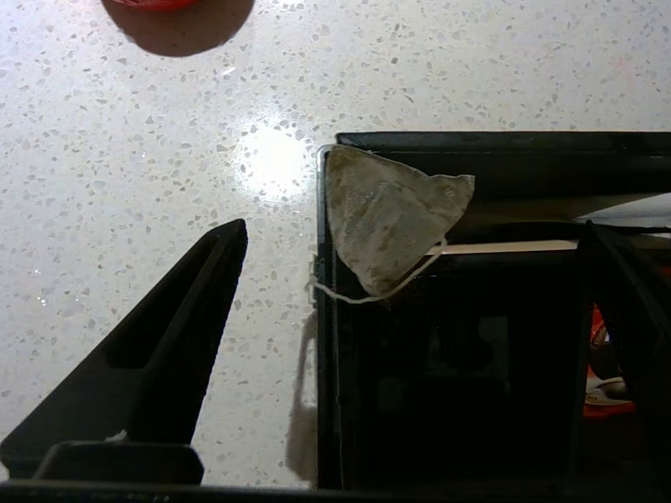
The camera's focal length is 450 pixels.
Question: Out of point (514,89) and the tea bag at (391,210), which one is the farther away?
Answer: Point (514,89)

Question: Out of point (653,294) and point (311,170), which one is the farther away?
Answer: Point (311,170)

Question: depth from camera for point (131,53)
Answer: 9.1 inches

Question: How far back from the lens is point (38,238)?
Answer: 8.9 inches

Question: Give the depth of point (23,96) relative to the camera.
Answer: 9.1 inches

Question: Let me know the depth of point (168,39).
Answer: 9.1 inches

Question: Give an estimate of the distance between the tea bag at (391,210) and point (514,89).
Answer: 6.1 inches

